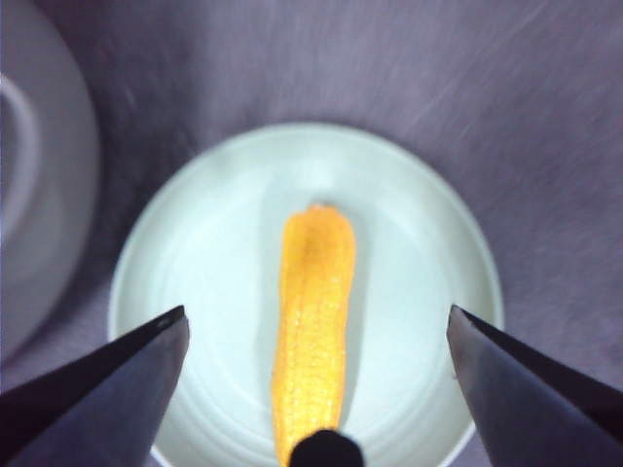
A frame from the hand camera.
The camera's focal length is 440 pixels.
the plate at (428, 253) left-right relation to gripper: right
remaining end effector advance to the corn (cm): 6.3
the corn horizontal offset from tool tip (cm; use signs: + is left): 0.2
